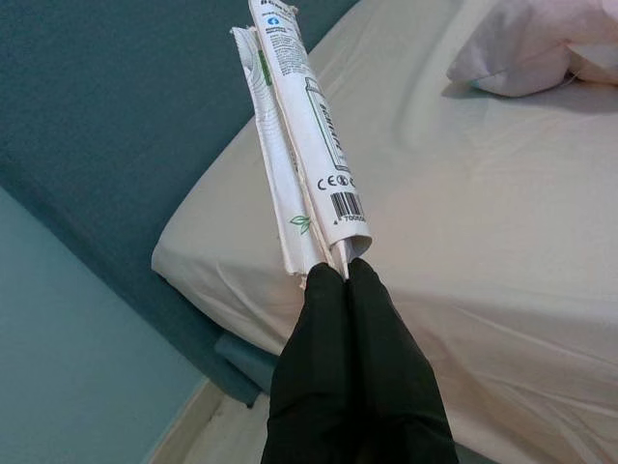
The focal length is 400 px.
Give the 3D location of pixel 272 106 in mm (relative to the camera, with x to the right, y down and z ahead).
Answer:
(-16, -49, 156)

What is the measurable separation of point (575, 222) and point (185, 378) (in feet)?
2.261

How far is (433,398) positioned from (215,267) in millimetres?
381

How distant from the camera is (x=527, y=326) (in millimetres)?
234

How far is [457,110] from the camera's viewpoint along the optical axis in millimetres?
403

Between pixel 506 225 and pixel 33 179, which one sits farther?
pixel 33 179

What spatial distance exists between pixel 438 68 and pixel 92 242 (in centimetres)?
49.0

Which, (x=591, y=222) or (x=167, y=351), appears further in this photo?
(x=167, y=351)

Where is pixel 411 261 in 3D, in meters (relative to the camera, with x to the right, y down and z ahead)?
(0.074, 0.022, 0.294)

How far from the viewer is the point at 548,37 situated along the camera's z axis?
311 mm

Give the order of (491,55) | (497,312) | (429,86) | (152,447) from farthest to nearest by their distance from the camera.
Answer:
(152,447) > (429,86) > (491,55) > (497,312)

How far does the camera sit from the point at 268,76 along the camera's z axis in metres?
0.162

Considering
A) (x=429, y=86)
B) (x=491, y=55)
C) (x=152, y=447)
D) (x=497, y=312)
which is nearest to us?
(x=497, y=312)

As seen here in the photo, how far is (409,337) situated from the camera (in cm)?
7.5

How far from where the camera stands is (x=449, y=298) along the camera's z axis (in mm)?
264

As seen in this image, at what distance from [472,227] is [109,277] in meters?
0.493

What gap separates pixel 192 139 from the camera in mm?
588

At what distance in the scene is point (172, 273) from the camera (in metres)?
0.503

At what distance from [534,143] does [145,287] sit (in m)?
0.498

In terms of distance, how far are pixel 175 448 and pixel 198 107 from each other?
0.604m

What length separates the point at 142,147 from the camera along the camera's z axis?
52.7 cm

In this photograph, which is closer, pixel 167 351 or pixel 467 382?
pixel 467 382

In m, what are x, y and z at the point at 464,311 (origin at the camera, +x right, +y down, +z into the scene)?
(0.099, 0.052, 0.257)
